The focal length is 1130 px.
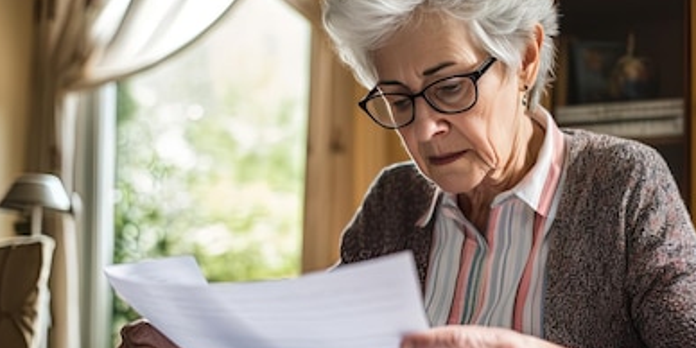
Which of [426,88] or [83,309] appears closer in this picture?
[426,88]

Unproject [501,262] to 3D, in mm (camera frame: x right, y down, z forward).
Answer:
(206, 119, 1508)

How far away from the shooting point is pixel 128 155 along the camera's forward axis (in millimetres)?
3528

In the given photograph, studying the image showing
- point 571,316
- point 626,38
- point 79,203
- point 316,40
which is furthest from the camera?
point 79,203

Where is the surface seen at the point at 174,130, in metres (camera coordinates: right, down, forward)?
(-0.53, -0.13, 3.47)

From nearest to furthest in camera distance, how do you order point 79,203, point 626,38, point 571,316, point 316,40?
1. point 571,316
2. point 626,38
3. point 316,40
4. point 79,203

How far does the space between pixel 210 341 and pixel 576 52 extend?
1.60 meters

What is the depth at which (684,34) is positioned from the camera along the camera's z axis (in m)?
2.29

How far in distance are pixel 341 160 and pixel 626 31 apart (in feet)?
2.45

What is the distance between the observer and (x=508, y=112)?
59.2 inches

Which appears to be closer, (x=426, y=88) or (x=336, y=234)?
(x=426, y=88)

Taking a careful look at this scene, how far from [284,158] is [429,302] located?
184 centimetres

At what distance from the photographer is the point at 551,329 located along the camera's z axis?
140 cm

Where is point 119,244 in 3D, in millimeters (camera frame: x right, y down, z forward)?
(-707, 220, 3515)

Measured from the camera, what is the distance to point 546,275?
1437 millimetres

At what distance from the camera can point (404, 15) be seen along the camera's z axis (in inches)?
57.0

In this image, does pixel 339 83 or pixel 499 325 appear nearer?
pixel 499 325

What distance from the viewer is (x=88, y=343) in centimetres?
346

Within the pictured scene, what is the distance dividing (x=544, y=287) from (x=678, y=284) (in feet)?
0.75

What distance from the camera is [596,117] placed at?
7.92ft

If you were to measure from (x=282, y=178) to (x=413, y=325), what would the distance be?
8.22ft

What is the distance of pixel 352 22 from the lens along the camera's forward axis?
4.80 ft

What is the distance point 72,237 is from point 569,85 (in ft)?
5.01
